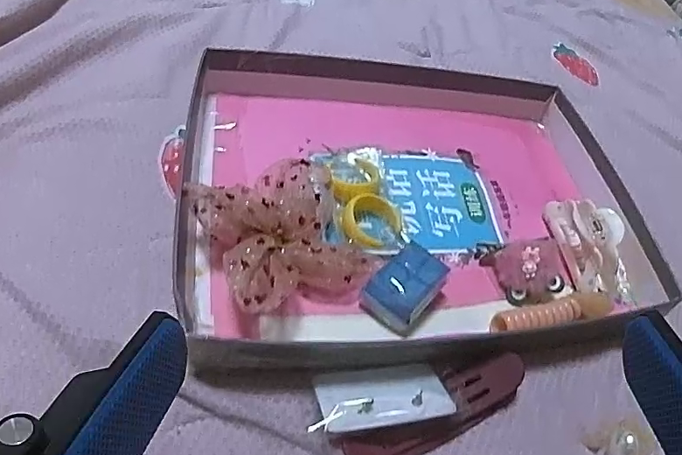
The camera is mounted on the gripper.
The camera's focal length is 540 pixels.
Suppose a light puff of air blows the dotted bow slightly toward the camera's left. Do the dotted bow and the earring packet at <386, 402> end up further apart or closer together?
further apart
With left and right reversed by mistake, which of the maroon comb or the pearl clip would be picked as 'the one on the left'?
the pearl clip
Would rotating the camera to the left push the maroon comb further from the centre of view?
yes
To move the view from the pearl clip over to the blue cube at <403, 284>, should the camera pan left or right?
left
